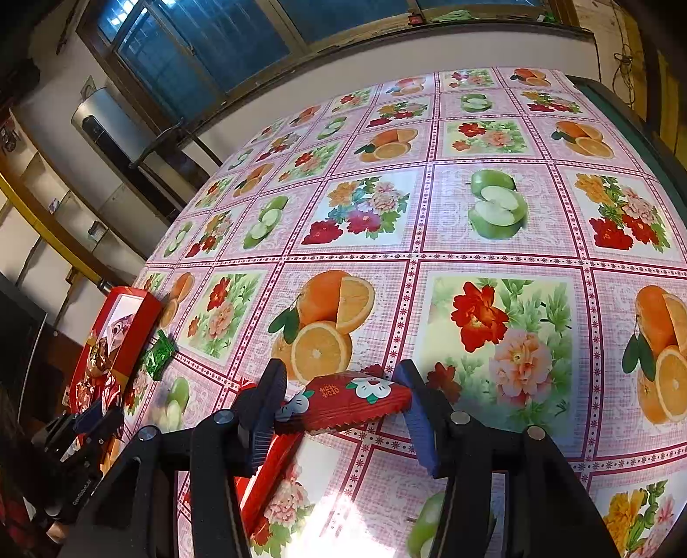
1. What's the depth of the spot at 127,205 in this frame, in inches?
around 63.7 inches
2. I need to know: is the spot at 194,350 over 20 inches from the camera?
no
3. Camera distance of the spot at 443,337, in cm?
around 14.4 centimeters
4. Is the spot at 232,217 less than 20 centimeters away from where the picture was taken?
no
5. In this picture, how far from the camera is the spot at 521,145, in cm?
around 20.9 centimeters
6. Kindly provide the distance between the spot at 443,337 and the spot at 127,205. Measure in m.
around 2.424 meters
